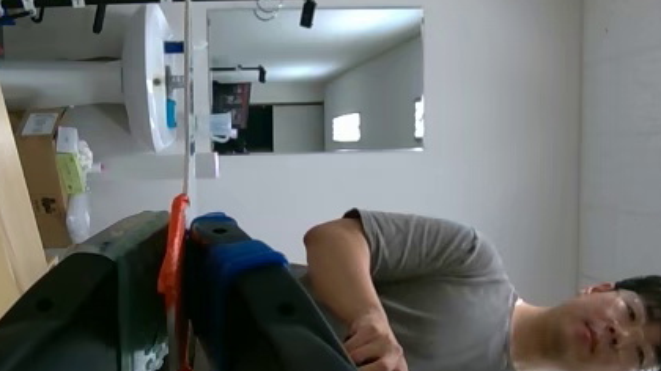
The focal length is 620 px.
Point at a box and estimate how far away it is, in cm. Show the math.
Pixel: (36, 131)
Edge pixels: (40, 109), (46, 247)
Apparent size = sqrt((46 - 40)^2 + (247 - 109)^2) = 138 px
Actual size ≈ 49.1 cm
Depth = focal length * actual size / apparent size = 620 * 49.1 / 138 = 220.6 cm
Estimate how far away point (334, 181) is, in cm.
250.7
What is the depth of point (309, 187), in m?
2.507
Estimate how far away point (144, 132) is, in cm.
218.2
